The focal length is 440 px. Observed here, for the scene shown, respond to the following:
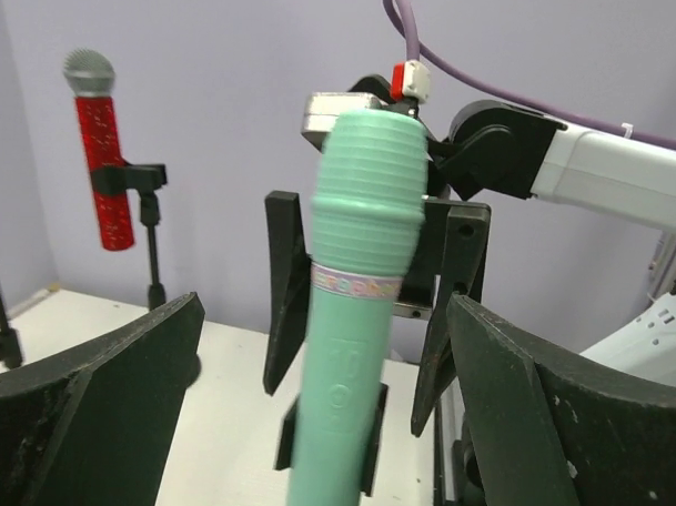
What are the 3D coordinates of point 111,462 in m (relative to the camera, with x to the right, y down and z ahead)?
(-0.049, 0.045, 0.094)

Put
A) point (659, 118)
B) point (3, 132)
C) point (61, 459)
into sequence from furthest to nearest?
1. point (3, 132)
2. point (659, 118)
3. point (61, 459)

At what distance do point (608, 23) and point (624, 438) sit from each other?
2.110 feet

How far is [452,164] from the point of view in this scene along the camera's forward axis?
0.992 ft

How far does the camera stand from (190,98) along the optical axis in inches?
26.13

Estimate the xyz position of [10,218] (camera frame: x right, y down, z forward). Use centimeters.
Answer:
(-55.0, -5.9, 72.8)

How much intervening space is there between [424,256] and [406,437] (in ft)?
1.343

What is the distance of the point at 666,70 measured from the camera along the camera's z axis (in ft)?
1.775

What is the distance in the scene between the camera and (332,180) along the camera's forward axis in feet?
0.521

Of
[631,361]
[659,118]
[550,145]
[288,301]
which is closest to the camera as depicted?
[288,301]

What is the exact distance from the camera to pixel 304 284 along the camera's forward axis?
0.935 ft

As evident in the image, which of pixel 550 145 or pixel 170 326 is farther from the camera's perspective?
pixel 550 145

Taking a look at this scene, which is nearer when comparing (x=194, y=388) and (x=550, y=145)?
(x=550, y=145)

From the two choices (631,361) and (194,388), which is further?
(194,388)

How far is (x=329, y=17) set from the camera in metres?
0.583

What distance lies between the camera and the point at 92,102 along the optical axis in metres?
0.478

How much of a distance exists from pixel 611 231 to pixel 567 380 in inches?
26.13

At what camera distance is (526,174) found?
0.307 m

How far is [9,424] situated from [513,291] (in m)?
0.714

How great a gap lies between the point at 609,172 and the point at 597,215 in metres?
0.374

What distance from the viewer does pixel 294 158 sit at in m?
0.673

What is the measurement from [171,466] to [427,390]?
41.4 centimetres

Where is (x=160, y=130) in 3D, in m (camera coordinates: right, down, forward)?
(-0.284, -0.196, 0.694)
